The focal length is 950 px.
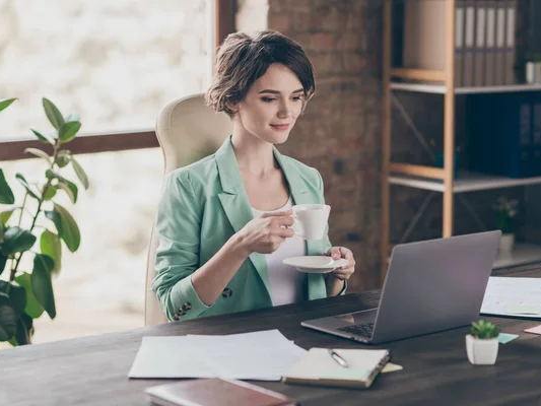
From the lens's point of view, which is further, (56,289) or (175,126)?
(56,289)

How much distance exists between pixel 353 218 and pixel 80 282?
1.16 meters

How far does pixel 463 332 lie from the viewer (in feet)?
5.85

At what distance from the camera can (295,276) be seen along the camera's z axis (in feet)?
7.04

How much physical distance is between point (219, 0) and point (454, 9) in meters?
0.87

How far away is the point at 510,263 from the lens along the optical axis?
3.88m

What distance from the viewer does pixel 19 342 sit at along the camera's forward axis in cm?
285

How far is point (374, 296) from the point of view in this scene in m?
2.06

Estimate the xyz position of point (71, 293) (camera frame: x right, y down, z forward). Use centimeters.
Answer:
(-72, 33, 347)

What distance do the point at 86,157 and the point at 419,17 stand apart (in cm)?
140

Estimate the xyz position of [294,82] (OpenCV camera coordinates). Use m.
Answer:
(0.06, -0.27, 2.15)

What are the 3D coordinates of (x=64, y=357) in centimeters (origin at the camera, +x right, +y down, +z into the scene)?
(-36, 27, 165)

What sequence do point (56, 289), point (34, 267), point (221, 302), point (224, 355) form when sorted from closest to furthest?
point (224, 355) → point (221, 302) → point (34, 267) → point (56, 289)

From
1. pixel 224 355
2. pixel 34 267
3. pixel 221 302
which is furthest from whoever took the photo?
pixel 34 267

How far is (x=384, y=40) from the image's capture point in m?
3.86

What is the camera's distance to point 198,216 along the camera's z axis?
2.17 m

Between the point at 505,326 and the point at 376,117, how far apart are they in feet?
7.22

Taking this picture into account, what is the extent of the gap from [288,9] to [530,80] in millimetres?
1046

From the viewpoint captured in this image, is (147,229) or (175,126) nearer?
(175,126)

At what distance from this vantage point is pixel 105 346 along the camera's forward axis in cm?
172

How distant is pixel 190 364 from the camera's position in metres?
1.58

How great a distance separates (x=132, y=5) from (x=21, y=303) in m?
1.23

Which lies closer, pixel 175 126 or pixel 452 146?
pixel 175 126
